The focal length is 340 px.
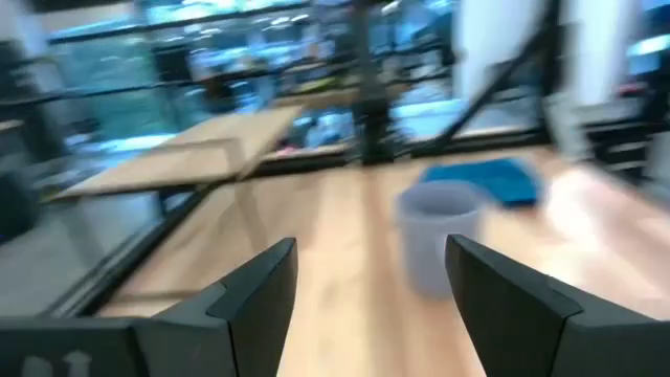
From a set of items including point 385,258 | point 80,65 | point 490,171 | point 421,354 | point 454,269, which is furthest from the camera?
point 80,65

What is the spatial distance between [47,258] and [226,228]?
2620 millimetres

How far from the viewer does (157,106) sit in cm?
352.0

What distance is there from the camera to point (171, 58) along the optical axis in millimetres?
3346

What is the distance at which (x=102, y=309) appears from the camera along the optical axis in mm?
409

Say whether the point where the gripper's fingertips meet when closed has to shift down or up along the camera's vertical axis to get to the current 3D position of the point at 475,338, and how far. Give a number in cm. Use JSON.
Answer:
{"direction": "down", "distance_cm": 1.9}

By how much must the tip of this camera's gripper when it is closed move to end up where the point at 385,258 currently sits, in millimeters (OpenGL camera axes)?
(51, -66, -331)

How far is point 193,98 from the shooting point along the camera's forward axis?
3.450 m

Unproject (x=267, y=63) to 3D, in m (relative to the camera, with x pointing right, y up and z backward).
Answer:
(-0.685, 1.243, -3.264)

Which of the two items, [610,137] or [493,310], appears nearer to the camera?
[493,310]

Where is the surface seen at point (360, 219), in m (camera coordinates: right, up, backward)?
(0.035, -0.043, -0.546)

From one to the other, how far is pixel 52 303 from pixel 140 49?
2542mm

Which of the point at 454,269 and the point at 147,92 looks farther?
the point at 147,92

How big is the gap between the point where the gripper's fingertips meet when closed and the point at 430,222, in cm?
21.1

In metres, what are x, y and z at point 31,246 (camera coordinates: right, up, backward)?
(-2.360, -0.417, -2.585)

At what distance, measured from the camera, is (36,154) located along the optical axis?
327.9 cm

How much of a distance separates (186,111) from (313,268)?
355.5 centimetres

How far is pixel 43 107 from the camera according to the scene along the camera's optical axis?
3303 mm

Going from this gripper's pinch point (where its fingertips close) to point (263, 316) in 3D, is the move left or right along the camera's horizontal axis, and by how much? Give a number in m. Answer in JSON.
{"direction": "left", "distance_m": 0.027}

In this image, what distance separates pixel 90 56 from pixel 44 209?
1.584 meters

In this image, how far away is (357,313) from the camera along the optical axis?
35.3 cm

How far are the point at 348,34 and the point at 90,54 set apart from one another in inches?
151.17

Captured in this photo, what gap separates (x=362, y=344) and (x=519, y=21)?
2.641 meters

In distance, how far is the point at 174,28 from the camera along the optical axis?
3241 mm

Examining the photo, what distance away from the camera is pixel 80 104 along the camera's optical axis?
3.556 meters

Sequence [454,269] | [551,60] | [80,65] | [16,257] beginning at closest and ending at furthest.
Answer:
[454,269]
[551,60]
[16,257]
[80,65]
